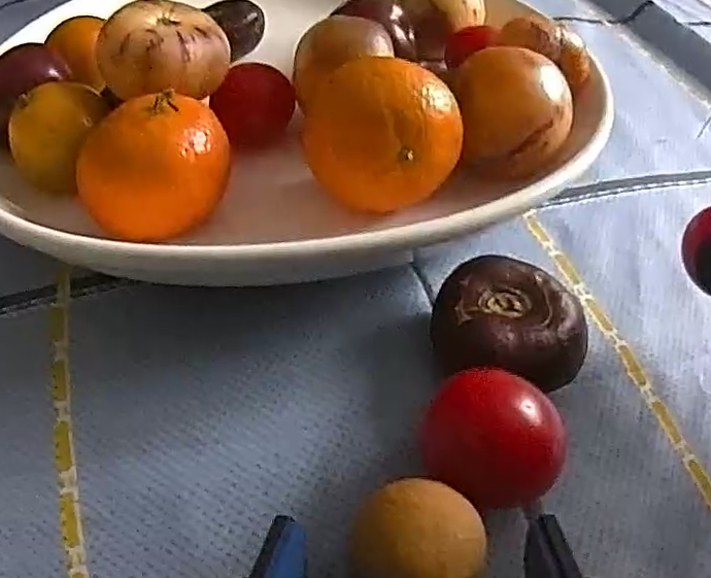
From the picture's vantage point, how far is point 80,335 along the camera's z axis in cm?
17.1

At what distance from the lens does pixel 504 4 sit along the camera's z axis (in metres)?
0.28

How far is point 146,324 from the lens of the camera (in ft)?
0.57

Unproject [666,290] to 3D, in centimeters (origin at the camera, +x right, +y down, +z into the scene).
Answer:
(10.4, -0.2, 19.5)

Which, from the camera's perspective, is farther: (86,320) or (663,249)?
(663,249)

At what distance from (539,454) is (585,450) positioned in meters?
0.04

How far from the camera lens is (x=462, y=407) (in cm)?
13.0

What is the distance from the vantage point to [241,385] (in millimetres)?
161

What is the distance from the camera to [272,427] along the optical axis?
0.501 ft

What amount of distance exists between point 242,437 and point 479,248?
0.10m

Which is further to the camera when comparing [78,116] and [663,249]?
[663,249]

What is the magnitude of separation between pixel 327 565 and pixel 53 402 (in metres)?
0.09

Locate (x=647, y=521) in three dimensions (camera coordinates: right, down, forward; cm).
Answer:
(7.2, 5.6, 13.7)

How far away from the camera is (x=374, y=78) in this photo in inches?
6.78

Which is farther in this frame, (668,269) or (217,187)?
(668,269)

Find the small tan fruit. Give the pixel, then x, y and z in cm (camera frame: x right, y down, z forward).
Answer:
[416,548], at (1.1, 4.8, 11.0)

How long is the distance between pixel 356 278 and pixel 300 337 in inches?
1.08

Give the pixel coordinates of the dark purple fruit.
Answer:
(508, 319)

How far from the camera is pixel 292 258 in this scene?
0.476ft
